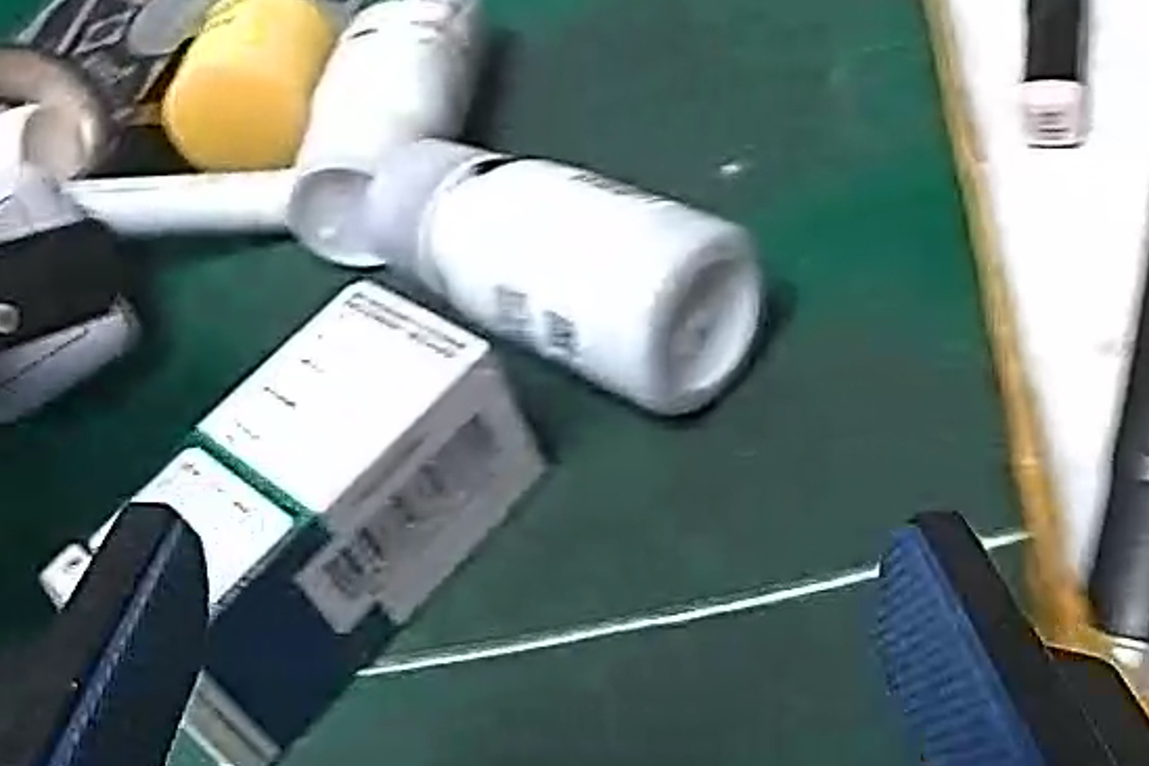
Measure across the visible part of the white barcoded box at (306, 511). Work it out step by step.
Physical size ≈ 4.6 cm
Edges: (204, 416), (412, 610)
Apparent size = sqrt((412 - 204)^2 + (610 - 416)^2) = 284 px
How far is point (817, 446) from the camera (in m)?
0.209
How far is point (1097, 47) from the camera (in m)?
0.246
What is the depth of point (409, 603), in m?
0.206
